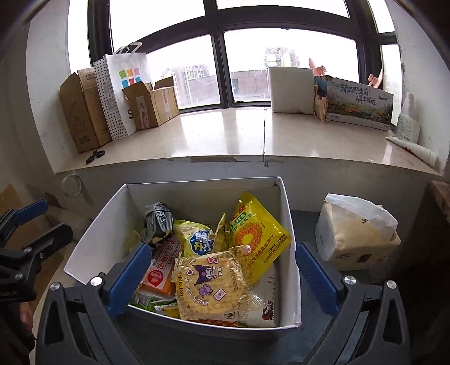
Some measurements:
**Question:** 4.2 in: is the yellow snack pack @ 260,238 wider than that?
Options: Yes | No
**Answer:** No

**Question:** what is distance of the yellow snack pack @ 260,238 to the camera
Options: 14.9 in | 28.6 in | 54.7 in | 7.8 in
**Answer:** 7.8 in

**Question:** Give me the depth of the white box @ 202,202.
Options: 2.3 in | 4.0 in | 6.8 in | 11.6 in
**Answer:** 11.6 in

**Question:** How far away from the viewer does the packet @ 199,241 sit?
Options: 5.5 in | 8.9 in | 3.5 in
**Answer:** 8.9 in

